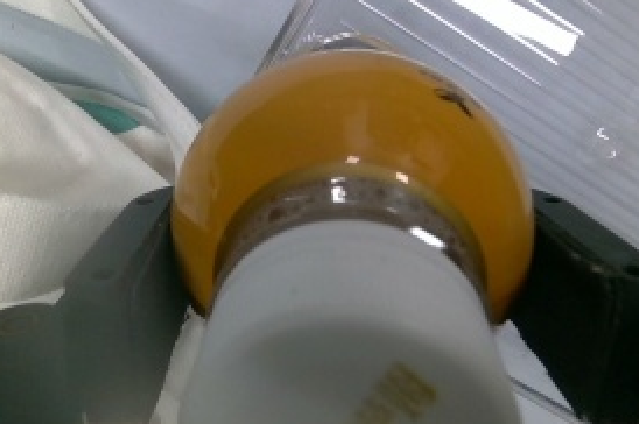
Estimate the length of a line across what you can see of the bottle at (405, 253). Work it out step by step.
True span ≈ 5.8 cm
Edge pixels: (180, 253), (530, 253)
Apparent span = 530 - 180 = 350 px
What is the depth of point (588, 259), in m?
0.077
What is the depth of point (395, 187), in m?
0.071
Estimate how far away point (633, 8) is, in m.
0.186
